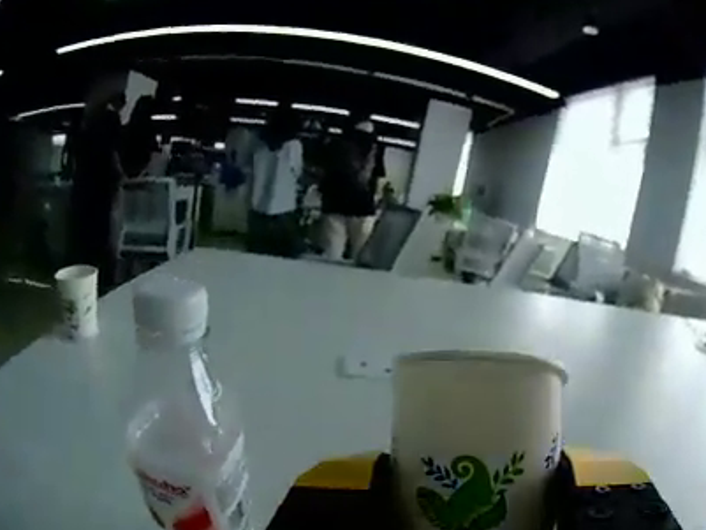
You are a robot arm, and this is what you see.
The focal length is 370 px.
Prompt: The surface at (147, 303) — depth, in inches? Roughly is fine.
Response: 5 inches

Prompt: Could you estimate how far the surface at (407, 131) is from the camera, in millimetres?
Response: 5560 millimetres

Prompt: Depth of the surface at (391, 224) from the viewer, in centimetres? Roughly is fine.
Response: 167 centimetres

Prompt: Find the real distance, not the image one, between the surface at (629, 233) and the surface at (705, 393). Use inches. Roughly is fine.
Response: 106 inches

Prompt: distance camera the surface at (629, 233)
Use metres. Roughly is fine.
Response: 2.49 metres

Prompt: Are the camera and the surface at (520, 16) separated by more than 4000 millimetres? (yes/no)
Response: no

